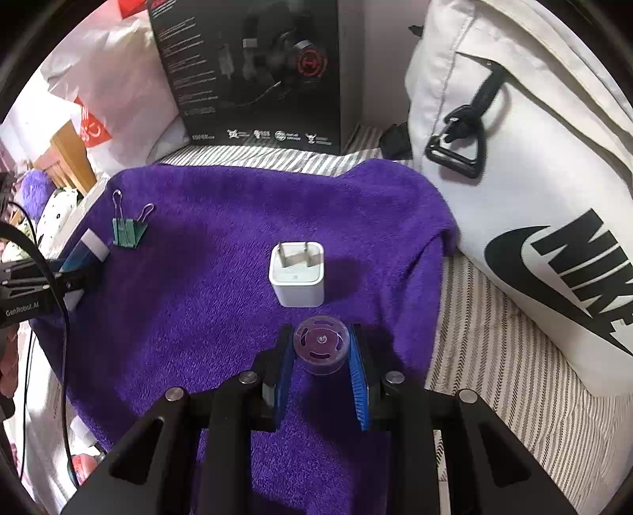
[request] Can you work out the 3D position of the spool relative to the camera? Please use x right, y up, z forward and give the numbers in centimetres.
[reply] (0.0, -3.4, 10.9)
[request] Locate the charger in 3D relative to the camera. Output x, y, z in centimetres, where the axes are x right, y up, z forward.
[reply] (-1.2, -0.3, 12.0)
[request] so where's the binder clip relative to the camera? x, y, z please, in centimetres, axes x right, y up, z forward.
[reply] (-17.7, 3.3, 17.0)
